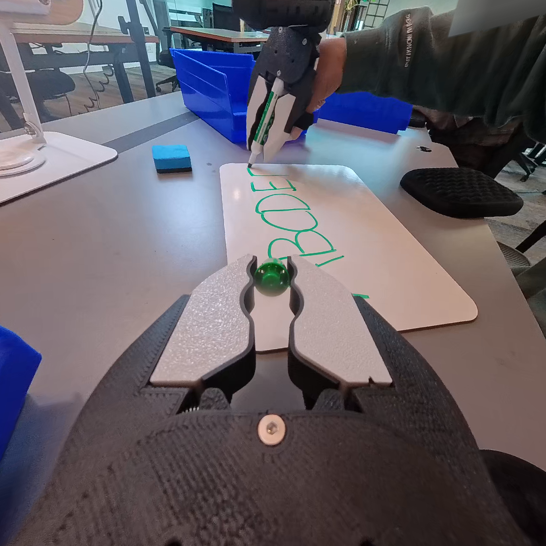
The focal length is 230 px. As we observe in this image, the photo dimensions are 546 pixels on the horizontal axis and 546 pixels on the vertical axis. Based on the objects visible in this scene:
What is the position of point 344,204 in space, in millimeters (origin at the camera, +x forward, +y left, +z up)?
(326, -101, 98)

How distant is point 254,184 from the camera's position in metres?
0.338

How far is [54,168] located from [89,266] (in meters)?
0.208

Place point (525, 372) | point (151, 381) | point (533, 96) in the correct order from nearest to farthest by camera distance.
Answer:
point (151, 381) → point (525, 372) → point (533, 96)

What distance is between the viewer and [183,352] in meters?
0.071

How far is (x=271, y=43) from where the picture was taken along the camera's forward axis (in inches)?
11.37

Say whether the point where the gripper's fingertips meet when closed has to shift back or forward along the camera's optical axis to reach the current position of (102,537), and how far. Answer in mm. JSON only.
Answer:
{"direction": "back", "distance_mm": 108}

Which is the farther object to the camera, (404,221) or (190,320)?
(404,221)

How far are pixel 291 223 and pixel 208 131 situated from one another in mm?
337

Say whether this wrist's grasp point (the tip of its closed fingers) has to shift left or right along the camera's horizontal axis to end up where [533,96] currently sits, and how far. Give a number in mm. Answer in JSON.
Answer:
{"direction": "right", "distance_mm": 304}

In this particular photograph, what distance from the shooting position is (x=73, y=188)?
287mm

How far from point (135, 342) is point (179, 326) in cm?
1.4

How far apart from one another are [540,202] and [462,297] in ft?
10.291

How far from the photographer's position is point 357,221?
299mm

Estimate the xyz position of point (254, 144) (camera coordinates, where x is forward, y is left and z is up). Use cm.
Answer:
(34.8, 2.8, 19.6)

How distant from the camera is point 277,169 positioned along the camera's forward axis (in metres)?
0.382

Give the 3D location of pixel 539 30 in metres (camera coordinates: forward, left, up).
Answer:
(0.240, -0.278, 0.254)

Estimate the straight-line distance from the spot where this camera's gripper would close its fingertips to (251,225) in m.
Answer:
0.138

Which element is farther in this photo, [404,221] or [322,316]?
[404,221]

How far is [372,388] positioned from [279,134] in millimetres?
345

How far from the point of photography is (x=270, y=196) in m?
0.320

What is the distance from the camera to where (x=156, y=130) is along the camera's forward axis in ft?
1.477

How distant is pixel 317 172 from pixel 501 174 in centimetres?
339.3

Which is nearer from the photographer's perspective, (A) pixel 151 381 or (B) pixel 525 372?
(A) pixel 151 381

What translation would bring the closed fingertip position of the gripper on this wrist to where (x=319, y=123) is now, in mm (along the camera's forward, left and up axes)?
(453, -122, 382)

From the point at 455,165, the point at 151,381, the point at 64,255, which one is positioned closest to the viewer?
the point at 151,381

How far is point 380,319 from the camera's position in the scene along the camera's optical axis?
0.084 m
